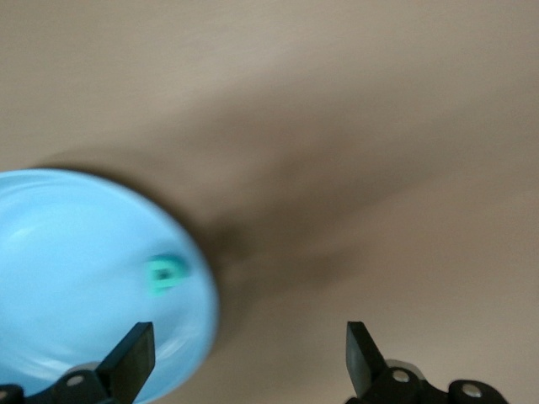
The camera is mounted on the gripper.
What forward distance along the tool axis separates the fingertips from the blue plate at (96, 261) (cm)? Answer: Estimated 6.9 centimeters.
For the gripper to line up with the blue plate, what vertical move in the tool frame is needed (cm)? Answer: Go 1.6 centimeters up.
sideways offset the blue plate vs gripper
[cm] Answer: Around 11.6 centimeters left.
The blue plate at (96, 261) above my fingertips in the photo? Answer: Yes.
